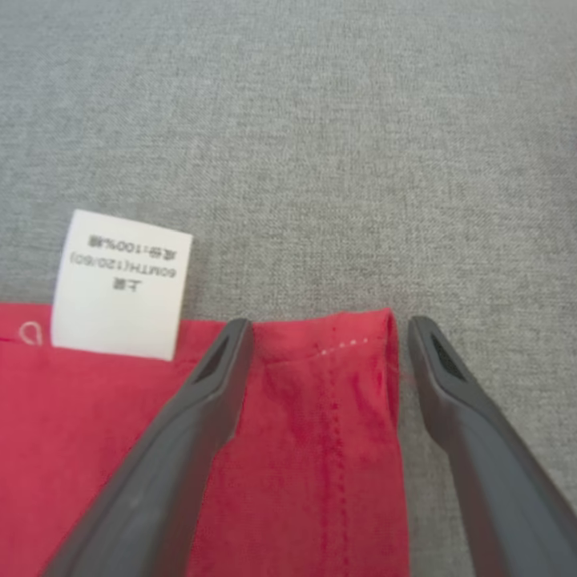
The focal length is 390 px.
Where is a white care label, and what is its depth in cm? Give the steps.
Location: (120, 287)
Opposite edges: (58, 276), (183, 295)
Size in pixels = √((183 − 58)² + (295 − 276)²) = 126 px
True size ≈ 2.9 cm
Depth = focal length × true size ÷ size in pixels = 390 × 2.9 ÷ 126 = 9.0 cm
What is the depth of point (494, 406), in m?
0.078
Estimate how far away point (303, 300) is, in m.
0.106
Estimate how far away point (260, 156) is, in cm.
12.3
